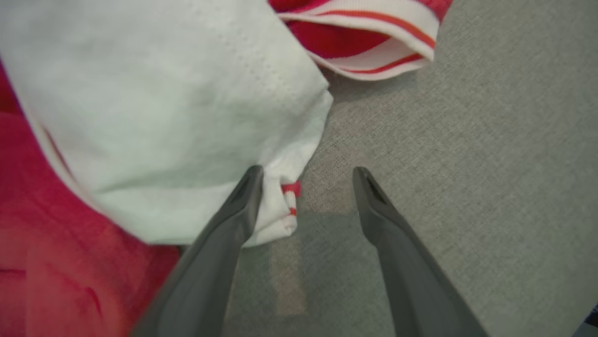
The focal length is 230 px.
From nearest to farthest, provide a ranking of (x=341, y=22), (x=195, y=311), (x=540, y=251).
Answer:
(x=195, y=311) < (x=341, y=22) < (x=540, y=251)

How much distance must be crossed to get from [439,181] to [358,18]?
85 millimetres

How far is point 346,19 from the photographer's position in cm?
8.7

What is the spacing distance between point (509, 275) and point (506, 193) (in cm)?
4.1

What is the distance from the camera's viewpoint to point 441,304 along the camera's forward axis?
0.182 feet

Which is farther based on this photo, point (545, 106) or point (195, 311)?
point (545, 106)

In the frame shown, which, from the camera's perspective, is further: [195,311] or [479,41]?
[479,41]

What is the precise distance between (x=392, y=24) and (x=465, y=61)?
6.7cm

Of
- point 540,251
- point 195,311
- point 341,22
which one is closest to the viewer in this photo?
point 195,311

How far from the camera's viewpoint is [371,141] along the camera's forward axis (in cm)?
11.6

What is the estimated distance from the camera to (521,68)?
0.405 ft

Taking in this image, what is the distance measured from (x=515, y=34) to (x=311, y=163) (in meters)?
0.14

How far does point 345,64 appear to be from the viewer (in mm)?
105

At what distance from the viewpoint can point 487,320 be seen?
10.4cm

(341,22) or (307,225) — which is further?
(307,225)

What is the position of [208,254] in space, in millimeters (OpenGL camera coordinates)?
(-26, -27, -65)

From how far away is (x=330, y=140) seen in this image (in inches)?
4.61

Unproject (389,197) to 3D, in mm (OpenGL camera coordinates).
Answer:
(45, -18, -111)

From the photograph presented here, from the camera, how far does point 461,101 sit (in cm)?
11.9

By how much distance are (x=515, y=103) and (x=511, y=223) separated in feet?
0.21

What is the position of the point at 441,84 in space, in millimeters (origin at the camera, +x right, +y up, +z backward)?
(77, 41, -121)

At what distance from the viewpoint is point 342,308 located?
10.4cm

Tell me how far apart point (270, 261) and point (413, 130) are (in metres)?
0.10
